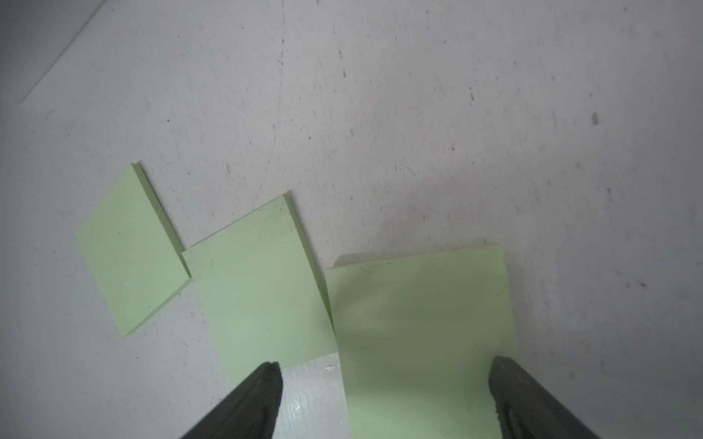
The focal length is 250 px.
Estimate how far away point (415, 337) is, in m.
0.101
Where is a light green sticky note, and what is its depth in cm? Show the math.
Position in the image: (423, 314)
Edge pixels: (340, 362), (515, 339)
Apparent size = √((515 − 340)² + (362 − 339)²) = 177 px
Real size ≈ 7.1 cm
Distance from the camera = focal length × real size ÷ apparent size = 250 × 7.1 ÷ 177 = 10.0 cm
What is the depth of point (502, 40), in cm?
9.3
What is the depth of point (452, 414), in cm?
10.0
